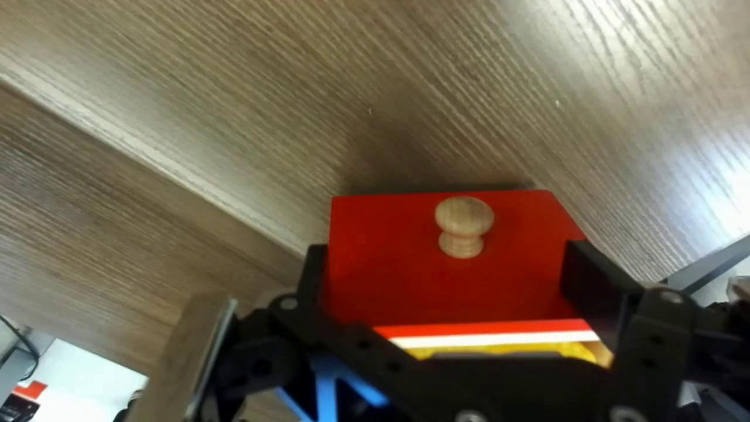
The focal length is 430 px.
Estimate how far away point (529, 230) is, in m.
0.20
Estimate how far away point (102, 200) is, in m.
0.23
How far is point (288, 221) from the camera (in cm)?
24.5
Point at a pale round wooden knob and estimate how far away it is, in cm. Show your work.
Location: (464, 215)
Endpoints: (464, 196), (464, 258)
Size in the image = 258 - 196 = 62 px
Physical size ~ 2.7 cm
Distance from the camera = focal length * physical size / size in the image = 430 * 2.7 / 62 = 18.7 cm
